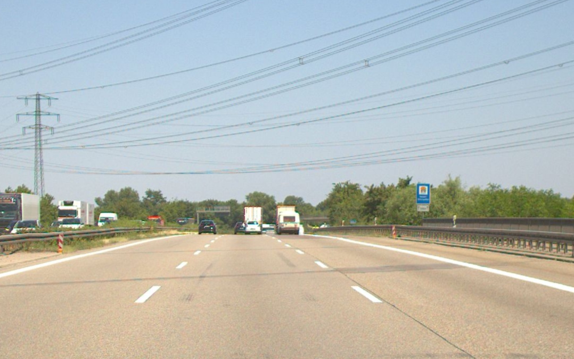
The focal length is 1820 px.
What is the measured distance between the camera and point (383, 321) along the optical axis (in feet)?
79.9

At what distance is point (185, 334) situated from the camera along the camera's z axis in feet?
71.9

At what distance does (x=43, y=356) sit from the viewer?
61.4 ft

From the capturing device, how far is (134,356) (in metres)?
18.8

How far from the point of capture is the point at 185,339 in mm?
20901

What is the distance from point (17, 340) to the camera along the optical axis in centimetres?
2051

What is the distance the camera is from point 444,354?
62.1ft

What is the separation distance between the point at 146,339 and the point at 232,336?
1.34m

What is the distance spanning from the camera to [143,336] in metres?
21.6

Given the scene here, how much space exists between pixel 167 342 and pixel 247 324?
130 inches

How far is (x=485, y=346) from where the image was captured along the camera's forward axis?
20020 millimetres

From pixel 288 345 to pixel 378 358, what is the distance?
1.89 m

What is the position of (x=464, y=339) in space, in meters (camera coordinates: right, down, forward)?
(2.03, 1.81, 20.85)

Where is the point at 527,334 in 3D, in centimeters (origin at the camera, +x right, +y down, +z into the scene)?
(287, 184, 2177)

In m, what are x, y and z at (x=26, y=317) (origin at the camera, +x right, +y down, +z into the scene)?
(-3.62, 1.91, 25.32)
